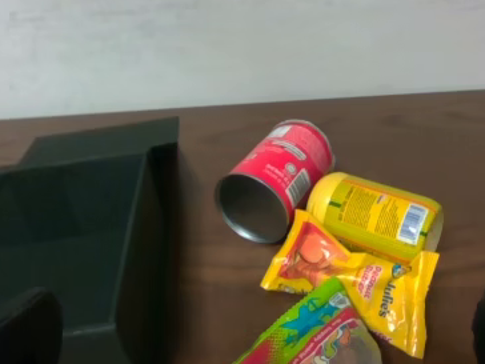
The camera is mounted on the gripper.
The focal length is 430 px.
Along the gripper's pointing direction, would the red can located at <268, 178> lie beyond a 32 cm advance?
Nope

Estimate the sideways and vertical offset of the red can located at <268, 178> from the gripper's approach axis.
Right: 0.4 cm / down: 8.0 cm

